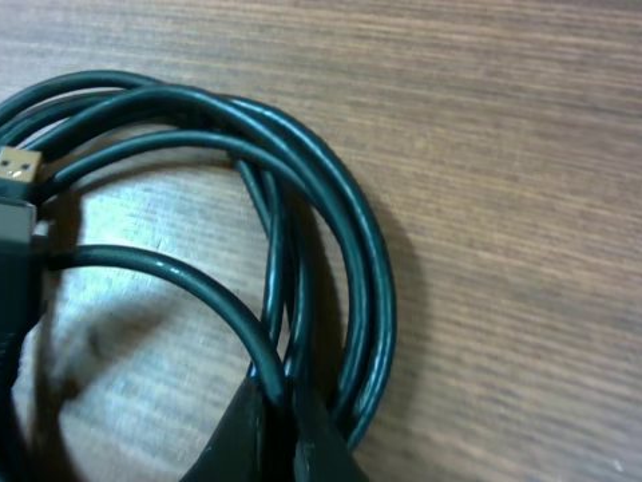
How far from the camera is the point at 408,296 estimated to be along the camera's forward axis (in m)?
0.121

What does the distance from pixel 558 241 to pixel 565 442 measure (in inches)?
1.97

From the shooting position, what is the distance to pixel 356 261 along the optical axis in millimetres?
114

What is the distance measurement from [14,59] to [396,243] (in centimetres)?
17.3

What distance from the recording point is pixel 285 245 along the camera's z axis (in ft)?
0.391

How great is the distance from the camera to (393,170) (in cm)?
13.4

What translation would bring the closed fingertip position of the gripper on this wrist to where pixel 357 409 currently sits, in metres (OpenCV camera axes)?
(0.018, 0.007, 0.013)

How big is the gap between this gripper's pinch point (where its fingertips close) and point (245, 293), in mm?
38

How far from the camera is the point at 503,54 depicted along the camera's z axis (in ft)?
0.474

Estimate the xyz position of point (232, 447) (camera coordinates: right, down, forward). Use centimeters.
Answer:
(-1.3, 3.0, 6.2)

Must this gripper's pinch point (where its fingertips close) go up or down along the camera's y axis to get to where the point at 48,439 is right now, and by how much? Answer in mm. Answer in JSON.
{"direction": "down", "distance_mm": 22}

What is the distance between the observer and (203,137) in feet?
0.430

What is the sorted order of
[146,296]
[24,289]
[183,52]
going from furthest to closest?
[183,52]
[146,296]
[24,289]

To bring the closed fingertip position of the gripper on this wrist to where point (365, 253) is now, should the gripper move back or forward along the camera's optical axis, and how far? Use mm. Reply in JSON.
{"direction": "forward", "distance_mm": 22}

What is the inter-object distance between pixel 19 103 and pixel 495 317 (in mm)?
162

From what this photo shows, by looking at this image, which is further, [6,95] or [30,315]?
[6,95]

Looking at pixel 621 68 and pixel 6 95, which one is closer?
pixel 621 68

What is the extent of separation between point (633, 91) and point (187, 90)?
0.431ft

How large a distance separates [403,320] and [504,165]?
0.180ft

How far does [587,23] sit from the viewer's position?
0.476 feet

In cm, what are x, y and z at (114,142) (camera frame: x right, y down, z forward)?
(-6.7, -3.2, 13.5)

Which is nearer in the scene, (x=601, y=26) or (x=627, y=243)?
(x=627, y=243)

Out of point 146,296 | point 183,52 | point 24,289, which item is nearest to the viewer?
point 24,289

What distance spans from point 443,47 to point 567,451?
0.122 meters

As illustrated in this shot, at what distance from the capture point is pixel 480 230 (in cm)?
12.5

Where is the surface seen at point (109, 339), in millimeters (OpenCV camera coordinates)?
(-63, 29, 124)

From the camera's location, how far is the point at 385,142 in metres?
0.138
